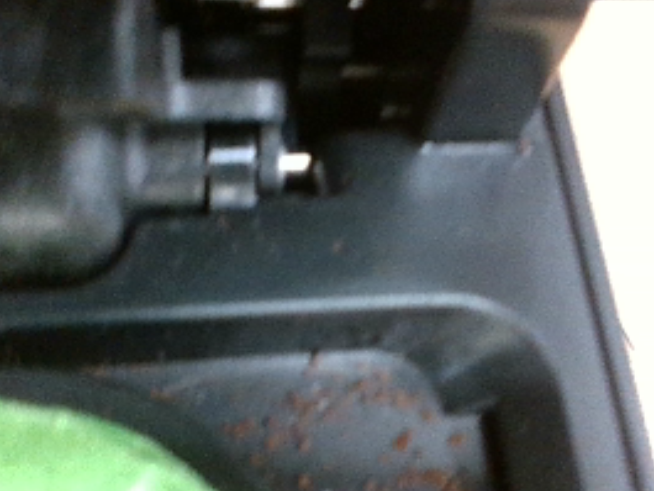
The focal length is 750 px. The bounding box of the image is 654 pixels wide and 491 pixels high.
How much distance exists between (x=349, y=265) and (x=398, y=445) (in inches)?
0.76

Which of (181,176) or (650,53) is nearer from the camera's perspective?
(181,176)

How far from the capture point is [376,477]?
7.5cm

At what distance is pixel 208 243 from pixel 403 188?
21mm

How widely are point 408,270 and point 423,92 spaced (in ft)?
0.061

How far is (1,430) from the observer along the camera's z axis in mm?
63

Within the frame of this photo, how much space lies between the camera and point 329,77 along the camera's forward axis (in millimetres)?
88

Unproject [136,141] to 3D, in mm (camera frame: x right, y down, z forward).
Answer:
(-18, -10, 72)

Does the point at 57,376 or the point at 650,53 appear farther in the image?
the point at 650,53

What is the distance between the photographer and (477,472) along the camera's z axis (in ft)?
0.251

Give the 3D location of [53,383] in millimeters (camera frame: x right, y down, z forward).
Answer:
(-24, 12, 67)

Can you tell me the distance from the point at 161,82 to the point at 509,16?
3.1 cm

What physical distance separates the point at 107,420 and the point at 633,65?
0.454 m

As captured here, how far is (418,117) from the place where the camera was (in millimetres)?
81

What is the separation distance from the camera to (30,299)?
0.069m

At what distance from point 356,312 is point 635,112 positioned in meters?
0.413

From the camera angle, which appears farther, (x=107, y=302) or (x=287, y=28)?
(x=287, y=28)

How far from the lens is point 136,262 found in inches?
2.83

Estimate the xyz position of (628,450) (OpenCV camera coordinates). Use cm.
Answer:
(2.7, 1.9, 6.9)

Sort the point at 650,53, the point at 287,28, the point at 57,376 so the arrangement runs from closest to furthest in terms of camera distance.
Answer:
the point at 57,376, the point at 287,28, the point at 650,53

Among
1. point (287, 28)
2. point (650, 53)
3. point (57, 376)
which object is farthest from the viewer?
point (650, 53)

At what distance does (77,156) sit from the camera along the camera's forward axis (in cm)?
6.8

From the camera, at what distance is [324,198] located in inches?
3.05
